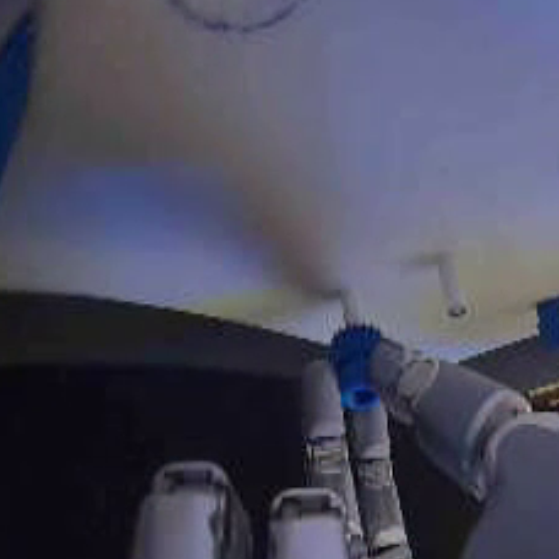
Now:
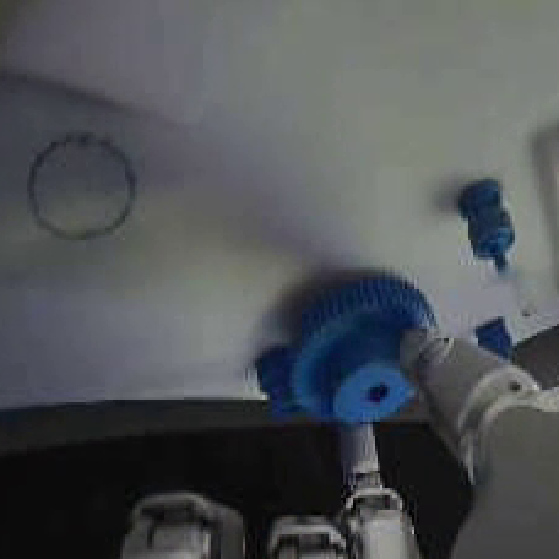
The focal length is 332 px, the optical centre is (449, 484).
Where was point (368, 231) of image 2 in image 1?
[511, 166]
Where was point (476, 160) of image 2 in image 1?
out of view
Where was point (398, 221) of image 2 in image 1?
[542, 166]
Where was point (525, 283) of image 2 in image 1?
out of view
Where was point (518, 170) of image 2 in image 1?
out of view
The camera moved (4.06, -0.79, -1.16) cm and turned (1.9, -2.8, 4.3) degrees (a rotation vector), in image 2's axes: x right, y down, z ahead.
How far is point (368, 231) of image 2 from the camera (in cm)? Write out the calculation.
Match in image 1: (511, 166)
Lens distortion: too large to triangulate
Depth by eye ≈ 8.9 cm
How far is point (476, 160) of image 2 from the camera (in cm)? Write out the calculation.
Match in image 1: out of view, so can't triangulate
Depth by eye ≈ 7.2 cm
